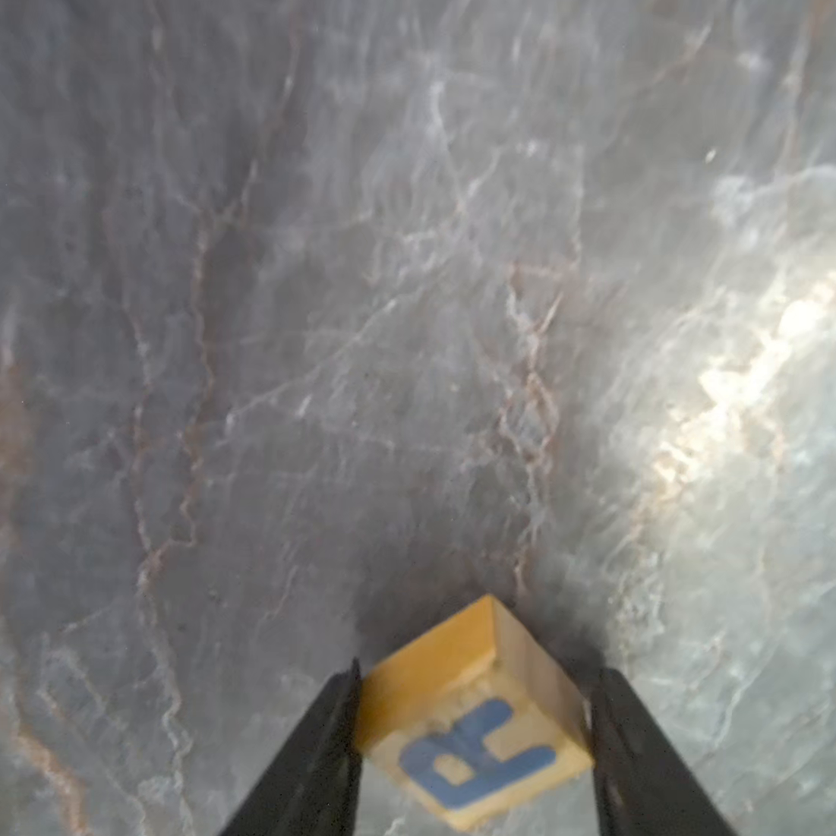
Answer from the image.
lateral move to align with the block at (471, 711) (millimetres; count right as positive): 1
